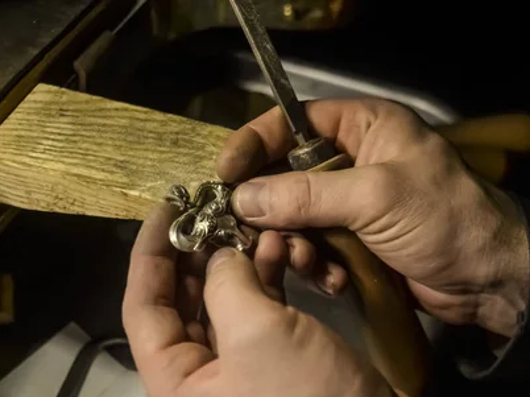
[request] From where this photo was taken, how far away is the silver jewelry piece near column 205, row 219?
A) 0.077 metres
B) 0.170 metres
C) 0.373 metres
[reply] C
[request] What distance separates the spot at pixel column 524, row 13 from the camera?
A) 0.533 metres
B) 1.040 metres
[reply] A
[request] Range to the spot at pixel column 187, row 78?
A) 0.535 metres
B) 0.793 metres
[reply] A
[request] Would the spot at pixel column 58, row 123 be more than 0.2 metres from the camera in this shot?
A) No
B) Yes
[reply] B
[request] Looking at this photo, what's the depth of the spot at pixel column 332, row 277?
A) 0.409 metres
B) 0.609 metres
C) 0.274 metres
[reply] A
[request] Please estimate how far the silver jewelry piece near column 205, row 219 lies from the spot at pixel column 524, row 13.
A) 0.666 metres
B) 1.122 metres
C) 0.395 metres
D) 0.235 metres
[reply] D
